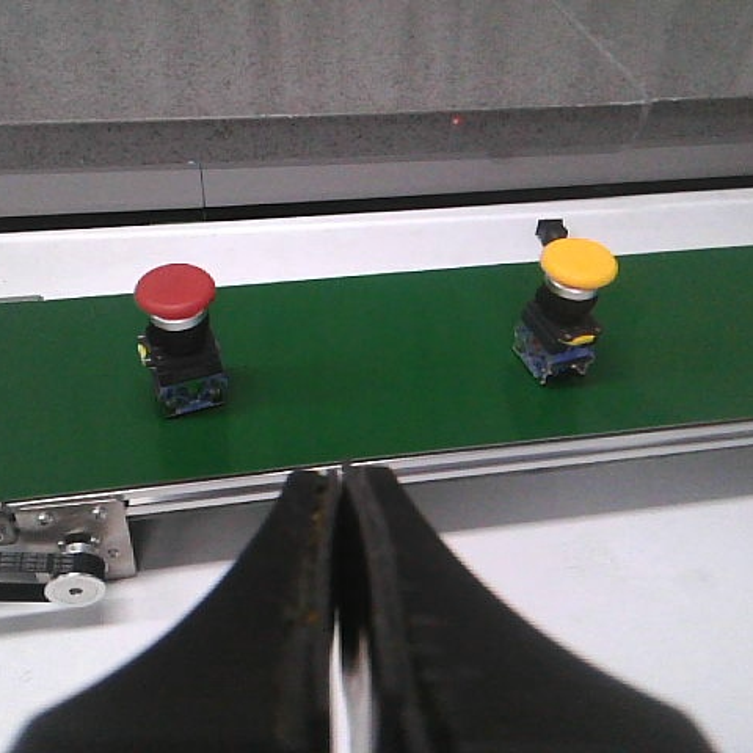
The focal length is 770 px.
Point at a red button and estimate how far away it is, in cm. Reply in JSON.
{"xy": [174, 291], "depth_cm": 36.3}
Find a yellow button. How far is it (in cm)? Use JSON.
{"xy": [576, 262], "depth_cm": 38.7}
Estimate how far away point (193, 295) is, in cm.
36.2
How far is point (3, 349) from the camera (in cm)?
43.6
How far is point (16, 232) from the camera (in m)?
0.636
